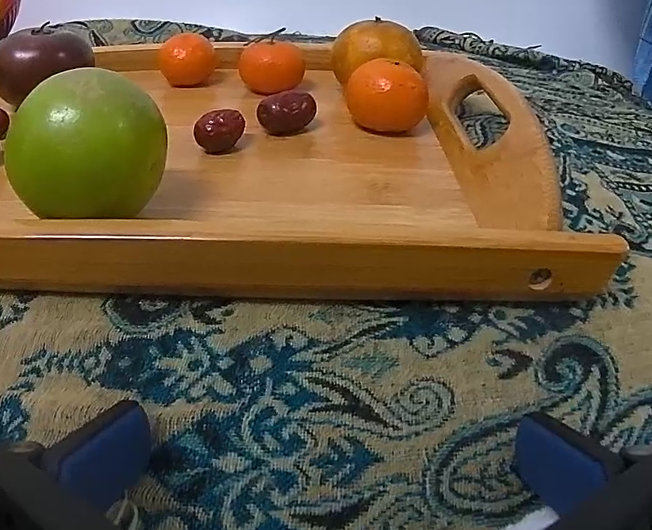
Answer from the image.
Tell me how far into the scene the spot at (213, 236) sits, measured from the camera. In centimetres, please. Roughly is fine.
About 18 centimetres from the camera.
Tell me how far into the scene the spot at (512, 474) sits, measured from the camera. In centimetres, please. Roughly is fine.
About 15 centimetres from the camera.
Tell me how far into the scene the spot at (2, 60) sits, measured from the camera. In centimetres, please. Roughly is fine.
About 30 centimetres from the camera.
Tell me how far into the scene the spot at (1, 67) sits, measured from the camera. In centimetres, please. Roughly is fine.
About 30 centimetres from the camera.
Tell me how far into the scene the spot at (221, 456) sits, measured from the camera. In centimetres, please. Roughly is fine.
About 15 centimetres from the camera.
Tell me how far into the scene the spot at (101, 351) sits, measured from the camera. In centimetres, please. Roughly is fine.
About 17 centimetres from the camera.
